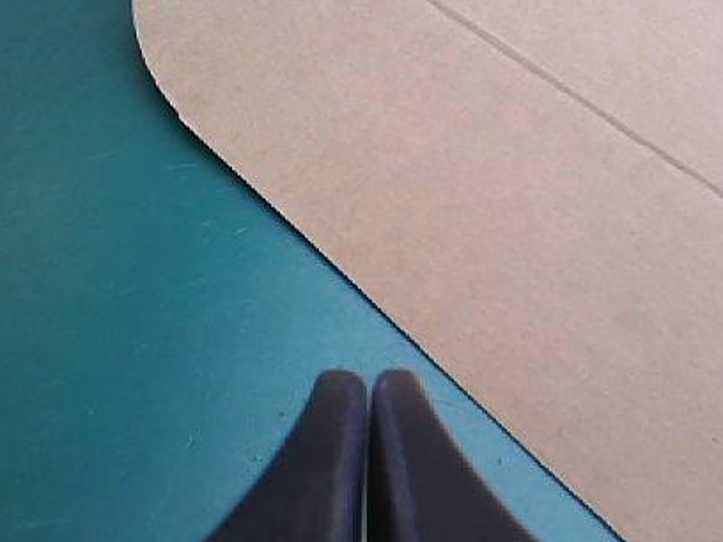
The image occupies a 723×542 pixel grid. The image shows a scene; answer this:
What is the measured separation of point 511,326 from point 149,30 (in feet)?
0.647

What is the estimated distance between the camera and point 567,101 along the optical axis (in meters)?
0.342

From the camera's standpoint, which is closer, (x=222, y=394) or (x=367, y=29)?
(x=222, y=394)

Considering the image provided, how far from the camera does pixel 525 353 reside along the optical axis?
283 millimetres

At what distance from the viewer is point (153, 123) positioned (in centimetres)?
33.7

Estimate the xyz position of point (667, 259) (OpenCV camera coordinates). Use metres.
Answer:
(0.105, -0.004, 0.302)

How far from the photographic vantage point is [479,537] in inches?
3.20

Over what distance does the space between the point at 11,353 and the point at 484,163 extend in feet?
0.578

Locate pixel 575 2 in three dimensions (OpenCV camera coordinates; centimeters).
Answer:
(9.3, -11.7, 37.5)

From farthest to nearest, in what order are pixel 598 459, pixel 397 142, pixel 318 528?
1. pixel 397 142
2. pixel 598 459
3. pixel 318 528

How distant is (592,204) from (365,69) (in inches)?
4.20

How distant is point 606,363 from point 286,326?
103mm

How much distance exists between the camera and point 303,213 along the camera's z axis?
0.312m

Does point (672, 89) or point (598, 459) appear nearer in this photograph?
point (598, 459)

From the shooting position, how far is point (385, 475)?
0.094 meters

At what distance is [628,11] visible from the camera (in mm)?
371

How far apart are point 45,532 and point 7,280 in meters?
0.089

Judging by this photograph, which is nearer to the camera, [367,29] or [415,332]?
[415,332]

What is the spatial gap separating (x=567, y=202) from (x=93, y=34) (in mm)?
208

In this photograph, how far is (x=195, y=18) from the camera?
36.7cm

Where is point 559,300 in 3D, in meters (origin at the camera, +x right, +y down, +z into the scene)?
(0.066, 0.010, 0.293)

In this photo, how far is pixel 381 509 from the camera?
0.093 meters

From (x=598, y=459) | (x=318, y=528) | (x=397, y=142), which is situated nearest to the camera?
(x=318, y=528)
